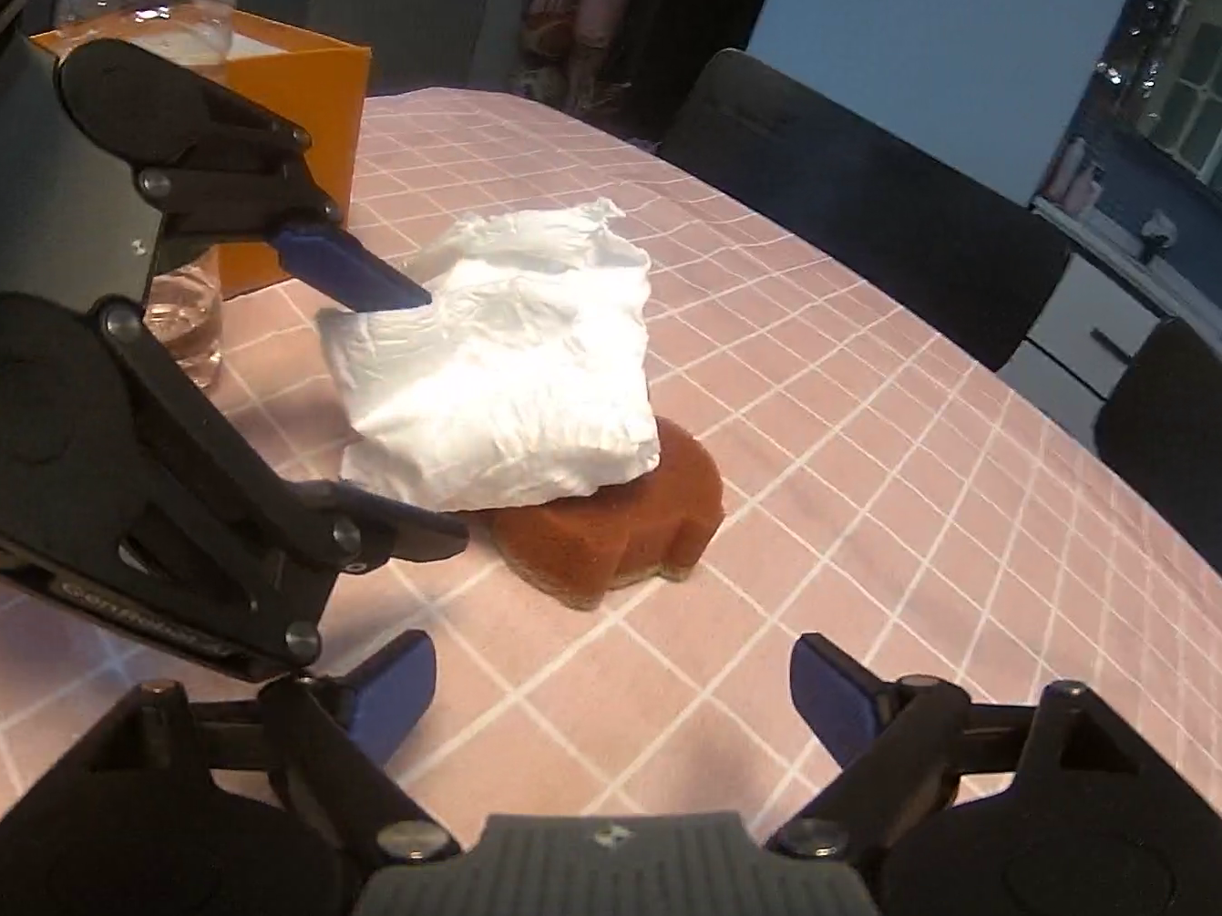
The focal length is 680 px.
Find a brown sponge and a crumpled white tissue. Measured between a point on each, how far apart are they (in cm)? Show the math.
Brown sponge: pixel (617, 540), depth ≈ 20.6 cm
Crumpled white tissue: pixel (508, 375), depth ≈ 20.0 cm
Offset across the image ≈ 5.9 cm
Depth offset = 20.6 - 20.0 = 0.6 cm
Straight-line distance = √(offset across the image² + depth offset²) = √(5.9² + 0.6²) = 5.9 cm
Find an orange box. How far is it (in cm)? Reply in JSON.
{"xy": [329, 106], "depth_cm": 25.8}
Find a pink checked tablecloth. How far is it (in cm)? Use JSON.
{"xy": [809, 430], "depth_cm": 33.7}
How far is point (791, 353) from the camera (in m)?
0.39
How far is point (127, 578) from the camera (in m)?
0.09
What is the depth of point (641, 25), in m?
2.42
